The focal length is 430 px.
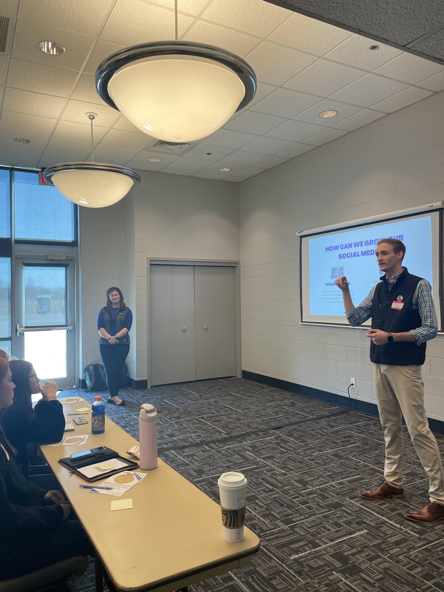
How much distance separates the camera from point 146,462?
1.80 metres

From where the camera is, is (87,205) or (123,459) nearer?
(123,459)

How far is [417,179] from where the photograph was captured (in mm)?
4184

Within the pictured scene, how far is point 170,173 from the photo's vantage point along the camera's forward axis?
651 centimetres

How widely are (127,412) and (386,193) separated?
381 centimetres

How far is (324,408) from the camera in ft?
16.5

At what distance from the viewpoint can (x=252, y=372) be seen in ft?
22.5

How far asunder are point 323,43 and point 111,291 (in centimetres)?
381

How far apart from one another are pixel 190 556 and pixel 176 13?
8.25 ft

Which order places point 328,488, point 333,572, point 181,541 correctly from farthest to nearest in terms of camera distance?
1. point 328,488
2. point 333,572
3. point 181,541

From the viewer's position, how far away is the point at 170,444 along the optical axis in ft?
12.7

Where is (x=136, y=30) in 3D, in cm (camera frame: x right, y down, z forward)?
(-61, -191, 306)

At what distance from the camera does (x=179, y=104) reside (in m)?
1.87

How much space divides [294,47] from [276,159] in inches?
104

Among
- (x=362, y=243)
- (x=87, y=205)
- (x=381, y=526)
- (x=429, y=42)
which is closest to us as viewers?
(x=429, y=42)

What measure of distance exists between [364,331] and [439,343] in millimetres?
884

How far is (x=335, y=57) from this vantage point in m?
3.42

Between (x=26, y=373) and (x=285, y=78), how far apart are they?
10.5ft

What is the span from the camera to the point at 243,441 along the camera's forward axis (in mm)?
3914

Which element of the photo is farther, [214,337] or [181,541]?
[214,337]

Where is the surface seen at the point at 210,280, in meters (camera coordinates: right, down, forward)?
(-0.19, -0.25, 6.94)

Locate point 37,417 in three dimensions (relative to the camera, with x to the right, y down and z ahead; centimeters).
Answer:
(-91, 60, 210)

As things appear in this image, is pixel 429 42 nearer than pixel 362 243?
Yes
